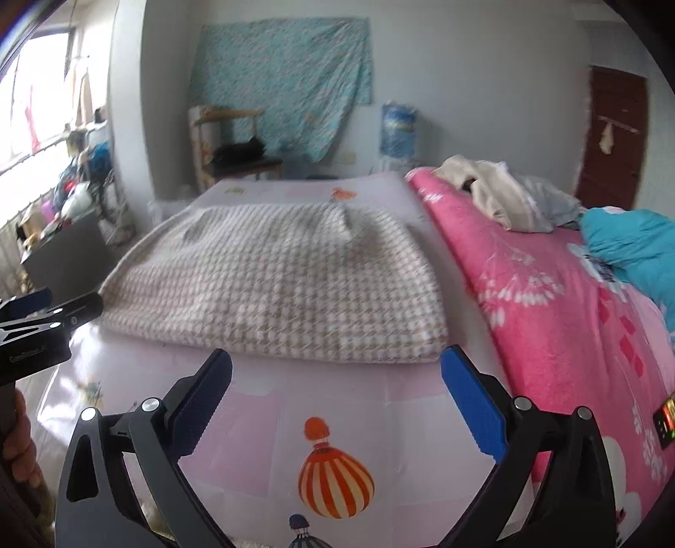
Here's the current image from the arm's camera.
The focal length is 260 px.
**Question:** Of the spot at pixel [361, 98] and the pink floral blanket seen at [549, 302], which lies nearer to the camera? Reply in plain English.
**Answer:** From the camera's viewpoint, the closer of the spot at pixel [361, 98] and the pink floral blanket seen at [549, 302] is the pink floral blanket seen at [549, 302].

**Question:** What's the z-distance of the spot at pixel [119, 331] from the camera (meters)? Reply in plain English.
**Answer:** Along the camera's viewing axis, the spot at pixel [119, 331] is 0.250 meters out.

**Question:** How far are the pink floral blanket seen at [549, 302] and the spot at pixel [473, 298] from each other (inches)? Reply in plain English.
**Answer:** From the pink floral blanket seen at [549, 302] to the spot at pixel [473, 298] it is 4.7 inches.

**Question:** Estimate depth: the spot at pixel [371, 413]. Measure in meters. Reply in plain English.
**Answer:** The camera is separated from the spot at pixel [371, 413] by 0.218 meters.

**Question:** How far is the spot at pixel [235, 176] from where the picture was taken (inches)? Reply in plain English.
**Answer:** In camera coordinates, the spot at pixel [235, 176] has a depth of 46.8 inches.

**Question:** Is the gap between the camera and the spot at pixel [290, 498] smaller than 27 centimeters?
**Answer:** Yes.

